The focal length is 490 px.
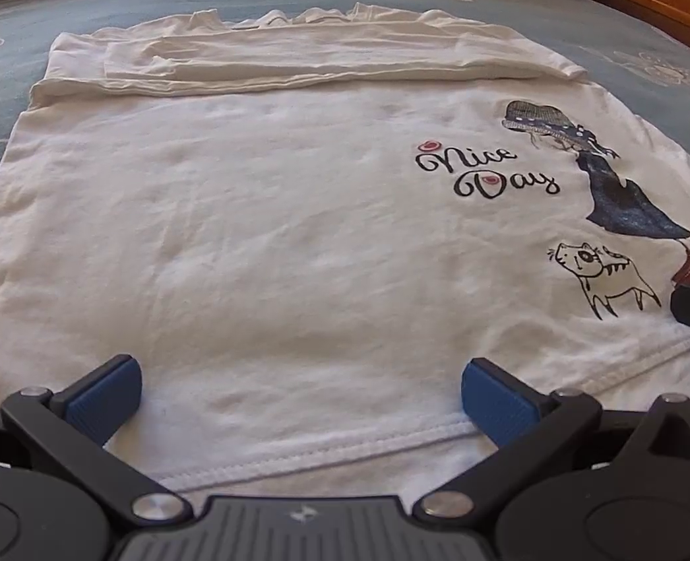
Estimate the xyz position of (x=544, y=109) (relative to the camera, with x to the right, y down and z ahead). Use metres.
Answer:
(0.150, -0.123, 0.327)

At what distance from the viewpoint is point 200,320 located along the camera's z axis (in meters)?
0.164

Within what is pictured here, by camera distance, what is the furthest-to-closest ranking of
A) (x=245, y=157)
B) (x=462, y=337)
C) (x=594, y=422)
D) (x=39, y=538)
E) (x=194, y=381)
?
(x=245, y=157) > (x=462, y=337) > (x=194, y=381) > (x=594, y=422) > (x=39, y=538)

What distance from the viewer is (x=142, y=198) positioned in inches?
8.27

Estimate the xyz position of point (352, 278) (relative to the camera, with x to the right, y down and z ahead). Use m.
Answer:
(0.003, -0.001, 0.187)

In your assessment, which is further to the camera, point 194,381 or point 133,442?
point 194,381

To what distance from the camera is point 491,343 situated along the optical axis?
17.1 cm

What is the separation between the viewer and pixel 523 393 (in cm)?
11.4

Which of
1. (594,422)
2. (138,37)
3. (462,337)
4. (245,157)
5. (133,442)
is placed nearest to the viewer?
(594,422)

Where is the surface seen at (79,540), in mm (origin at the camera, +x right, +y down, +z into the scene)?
(-33, 34, 50)

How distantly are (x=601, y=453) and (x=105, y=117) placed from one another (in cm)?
30.4

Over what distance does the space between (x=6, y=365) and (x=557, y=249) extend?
227 mm

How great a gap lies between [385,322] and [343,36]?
0.338 meters

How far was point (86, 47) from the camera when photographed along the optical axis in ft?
1.137

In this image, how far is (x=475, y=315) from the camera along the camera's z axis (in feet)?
0.586

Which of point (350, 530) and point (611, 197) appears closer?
point (350, 530)

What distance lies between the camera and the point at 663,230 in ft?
0.760

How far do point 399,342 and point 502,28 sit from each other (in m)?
0.464

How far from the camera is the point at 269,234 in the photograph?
200 millimetres

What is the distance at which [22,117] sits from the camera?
250 mm

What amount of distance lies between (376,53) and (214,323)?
0.313 metres

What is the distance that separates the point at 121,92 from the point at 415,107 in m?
0.198

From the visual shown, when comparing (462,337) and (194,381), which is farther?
(462,337)
